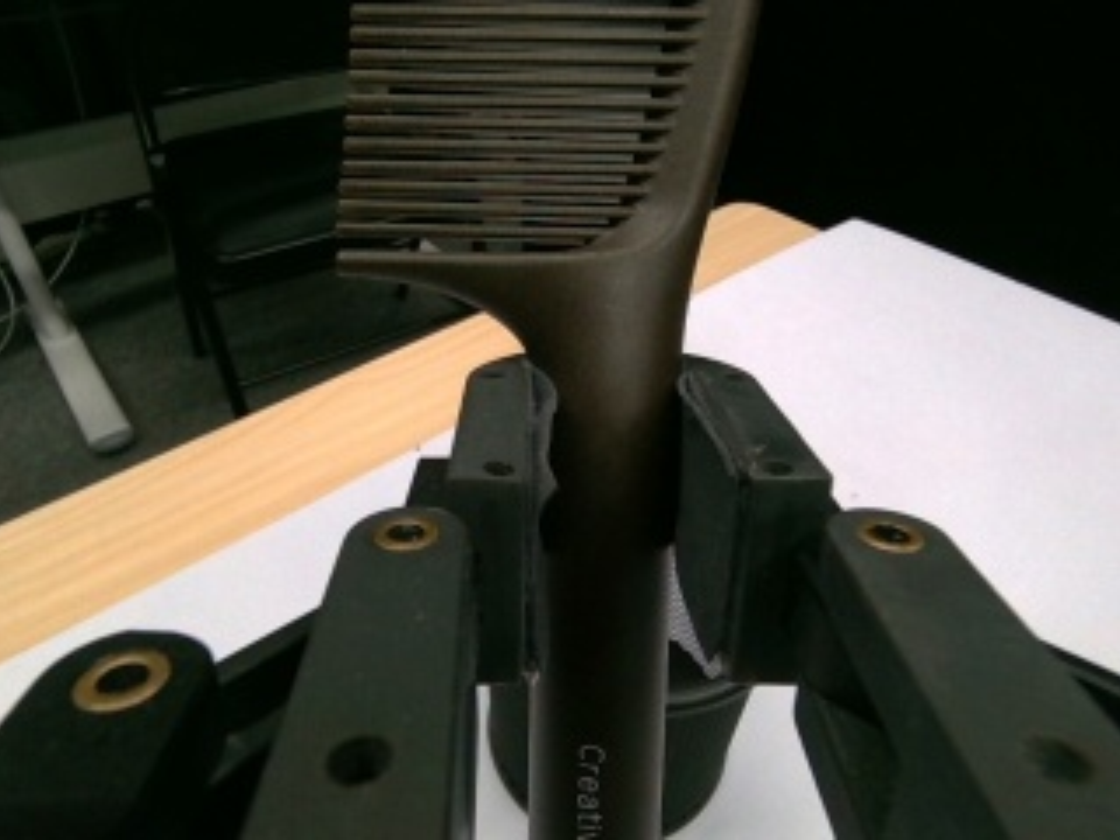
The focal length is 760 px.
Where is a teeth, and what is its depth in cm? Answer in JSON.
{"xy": [512, 99], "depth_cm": 9.7}
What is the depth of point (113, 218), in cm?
177.1
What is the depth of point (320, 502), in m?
0.345
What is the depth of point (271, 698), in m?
0.069
